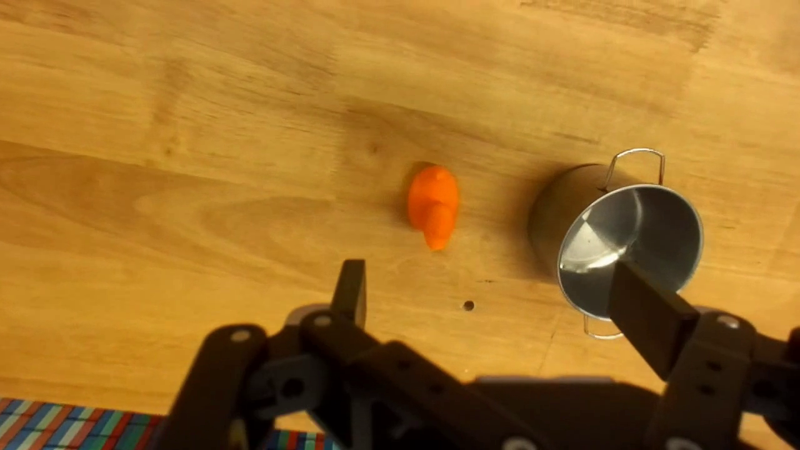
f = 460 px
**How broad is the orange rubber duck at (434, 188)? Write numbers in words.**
Three centimetres.

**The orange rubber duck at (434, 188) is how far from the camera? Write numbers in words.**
Thirty-two centimetres.

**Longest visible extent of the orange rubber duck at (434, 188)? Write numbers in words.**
Six centimetres.

